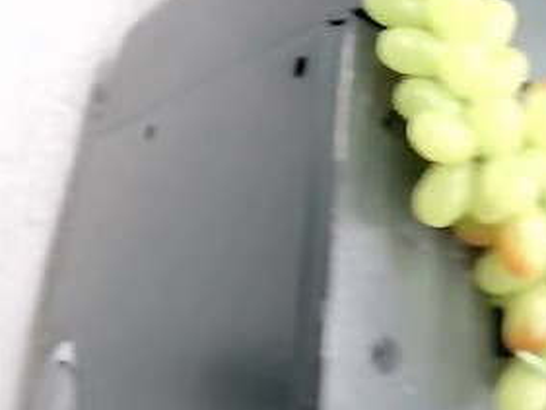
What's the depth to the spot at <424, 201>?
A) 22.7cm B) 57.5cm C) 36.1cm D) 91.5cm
A
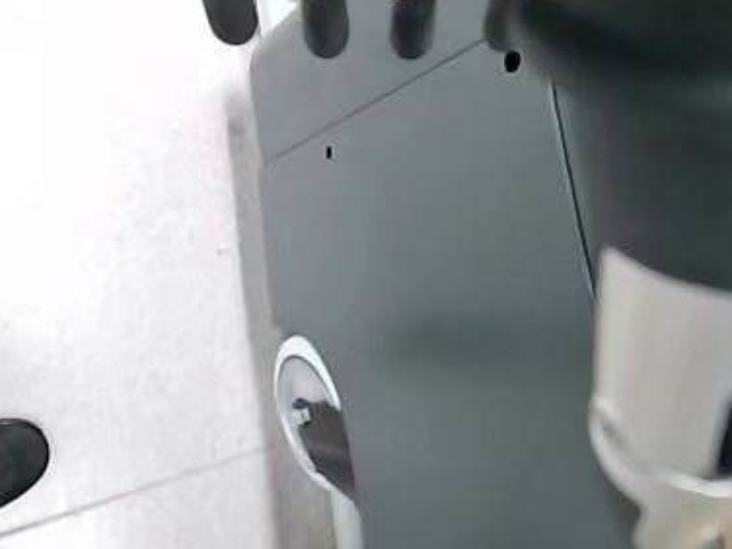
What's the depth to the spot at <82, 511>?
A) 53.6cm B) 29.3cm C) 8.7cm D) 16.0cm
A
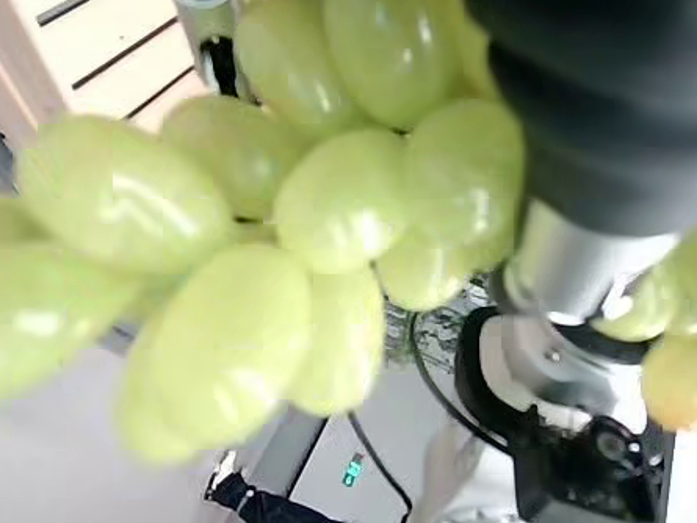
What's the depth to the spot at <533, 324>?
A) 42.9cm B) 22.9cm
B
